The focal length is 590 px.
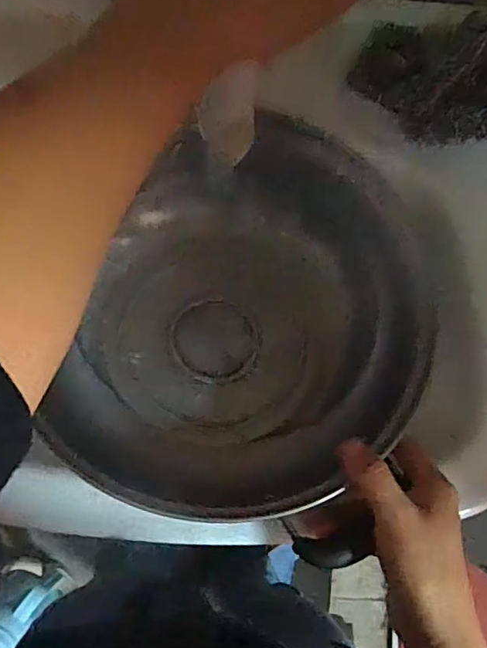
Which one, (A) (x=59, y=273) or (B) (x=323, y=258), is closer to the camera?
(A) (x=59, y=273)

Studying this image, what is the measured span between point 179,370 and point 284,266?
10.8cm

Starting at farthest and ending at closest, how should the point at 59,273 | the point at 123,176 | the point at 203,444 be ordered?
1. the point at 203,444
2. the point at 123,176
3. the point at 59,273

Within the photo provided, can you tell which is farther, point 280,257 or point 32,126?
point 280,257

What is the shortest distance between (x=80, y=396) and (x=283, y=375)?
0.473 feet

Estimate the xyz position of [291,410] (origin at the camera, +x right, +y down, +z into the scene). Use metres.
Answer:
(0.034, 0.063, 0.426)

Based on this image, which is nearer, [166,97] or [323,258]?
[166,97]

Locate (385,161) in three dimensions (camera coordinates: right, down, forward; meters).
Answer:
(0.097, -0.110, 0.416)

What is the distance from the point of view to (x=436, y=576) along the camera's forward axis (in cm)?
29.1

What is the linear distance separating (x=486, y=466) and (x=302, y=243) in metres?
0.204

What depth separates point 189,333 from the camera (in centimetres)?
43.5

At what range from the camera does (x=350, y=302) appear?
1.419 ft

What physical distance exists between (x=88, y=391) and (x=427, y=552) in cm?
23.8

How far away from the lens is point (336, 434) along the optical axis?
1.359ft

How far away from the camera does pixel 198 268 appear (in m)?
0.442

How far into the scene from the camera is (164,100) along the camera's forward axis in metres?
0.225

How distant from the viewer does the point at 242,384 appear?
43.1 cm

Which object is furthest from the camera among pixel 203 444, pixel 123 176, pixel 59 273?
pixel 203 444

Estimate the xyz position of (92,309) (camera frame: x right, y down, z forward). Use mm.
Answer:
(-108, -10, 427)

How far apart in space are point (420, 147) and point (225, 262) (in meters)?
0.155

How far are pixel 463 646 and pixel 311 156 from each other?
32.0 centimetres

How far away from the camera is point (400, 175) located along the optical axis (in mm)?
415

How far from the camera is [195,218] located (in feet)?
1.445
